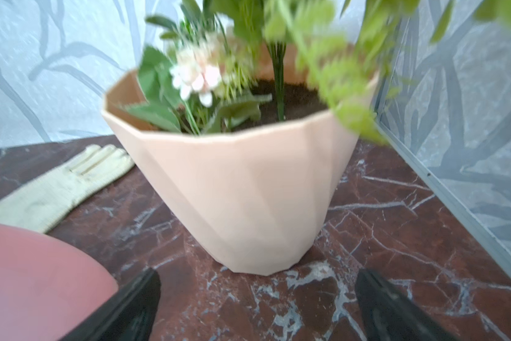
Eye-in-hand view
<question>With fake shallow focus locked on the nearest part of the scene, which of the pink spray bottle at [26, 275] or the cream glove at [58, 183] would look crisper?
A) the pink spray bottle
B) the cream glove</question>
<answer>A</answer>
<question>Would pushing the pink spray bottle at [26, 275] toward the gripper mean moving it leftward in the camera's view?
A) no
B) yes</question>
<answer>A</answer>
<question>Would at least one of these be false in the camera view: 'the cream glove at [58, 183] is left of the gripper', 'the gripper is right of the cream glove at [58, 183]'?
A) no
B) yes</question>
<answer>A</answer>
